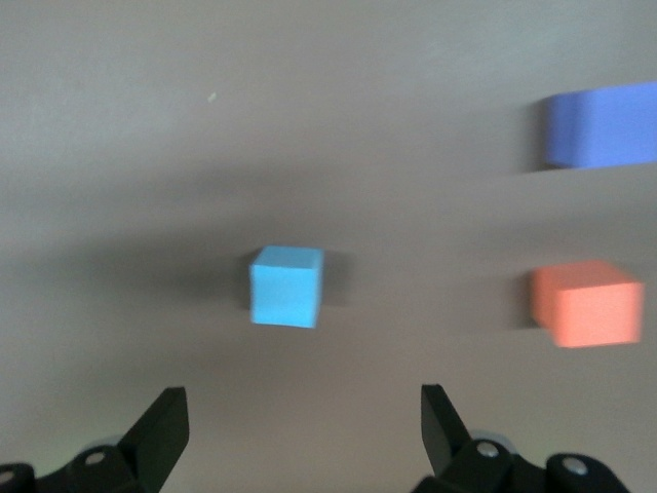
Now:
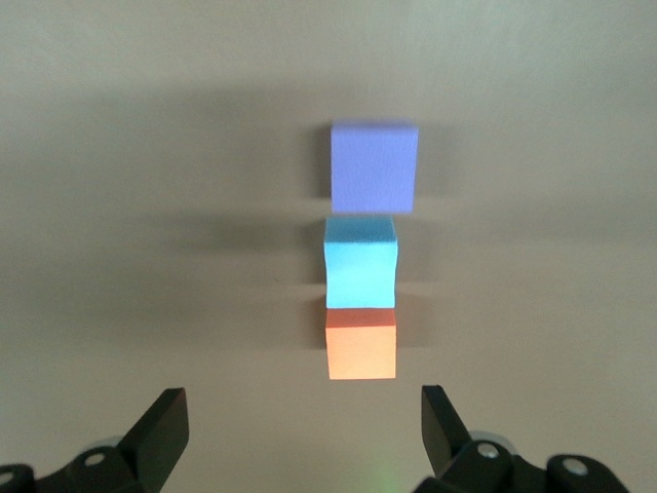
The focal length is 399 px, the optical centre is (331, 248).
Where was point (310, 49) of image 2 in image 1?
[539, 30]
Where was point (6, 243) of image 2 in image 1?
[230, 244]
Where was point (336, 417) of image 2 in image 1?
[536, 408]
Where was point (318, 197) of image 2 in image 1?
[537, 170]
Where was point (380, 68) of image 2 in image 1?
[605, 39]
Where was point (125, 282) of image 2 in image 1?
[337, 274]
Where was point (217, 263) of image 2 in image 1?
[431, 246]
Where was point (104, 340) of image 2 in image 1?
[306, 338]
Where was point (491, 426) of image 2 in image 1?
out of view
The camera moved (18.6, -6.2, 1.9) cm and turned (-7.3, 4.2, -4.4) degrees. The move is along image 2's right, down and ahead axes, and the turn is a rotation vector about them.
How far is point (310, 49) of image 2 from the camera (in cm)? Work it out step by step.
In image 1: (539, 30)
Lens distortion: small
With the camera's turn undone = (539, 30) rotated by (7.3, -4.2, 4.4) degrees = (536, -14)
Shift in x = 536 - 310 = 226 px
Pixels from centre = 536 - 331 = 205 px
Depth = (focal length · move right - pixels from centre · move ahead) / shift = (399 · 18.6 - 205 · 1.9) / 226 = (7421.4 - 389.5) / 226 = 7031.9 / 226 = 31.1 cm
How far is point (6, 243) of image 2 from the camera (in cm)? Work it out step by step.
In image 1: (230, 244)
Lens distortion: small
With the camera's turn undone = (230, 244) rotated by (7.3, -4.2, 4.4) degrees = (200, 183)
Shift in x = 200 - 6 = 194 px
Pixels from centre = 200 - 331 = -131 px
Depth = (focal length · move right - pixels from centre · move ahead) / shift = (399 · 18.6 - (-131) · 1.9) / 194 = (7421.4 - (-248.9)) / 194 = 7670.3 / 194 = 39.5 cm
